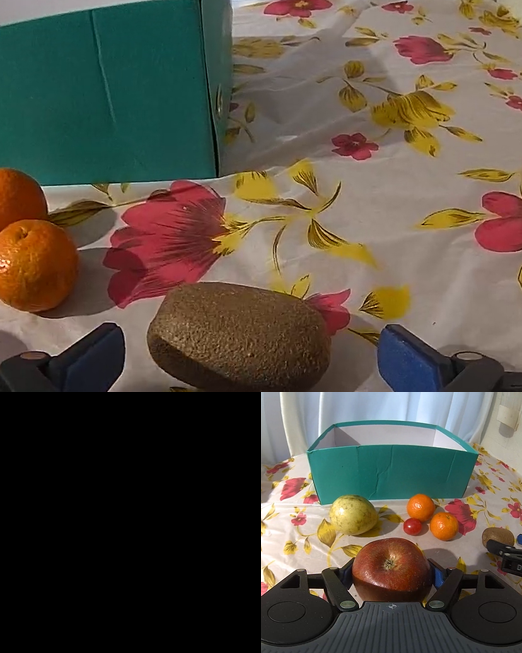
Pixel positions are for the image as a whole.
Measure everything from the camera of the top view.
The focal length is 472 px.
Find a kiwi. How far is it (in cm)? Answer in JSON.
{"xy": [239, 342], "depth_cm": 15.1}
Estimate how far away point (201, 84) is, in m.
0.233
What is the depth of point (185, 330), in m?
0.156
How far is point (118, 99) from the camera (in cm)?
23.6
